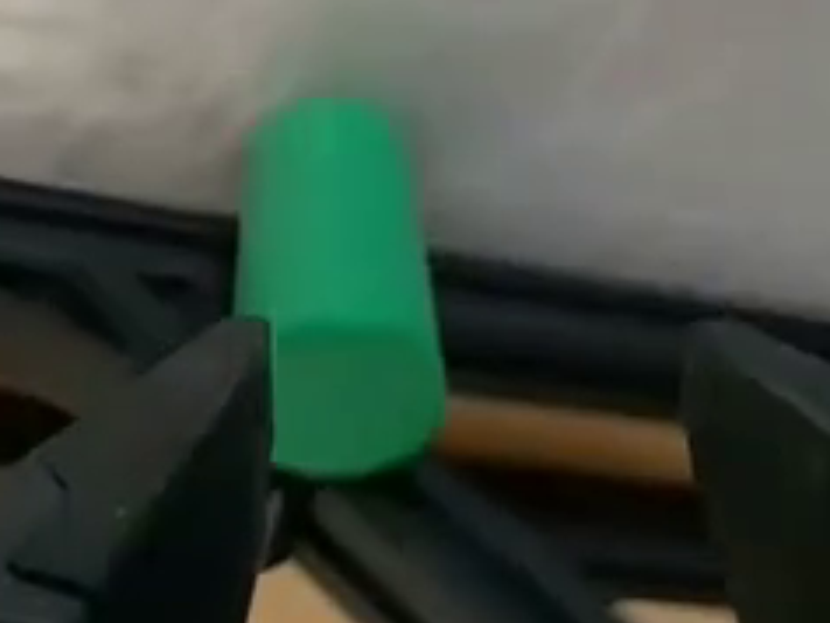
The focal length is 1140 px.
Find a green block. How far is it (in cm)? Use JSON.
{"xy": [337, 288], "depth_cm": 15.7}
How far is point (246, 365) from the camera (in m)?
0.092
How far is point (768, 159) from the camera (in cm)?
21.8
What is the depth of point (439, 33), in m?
0.200
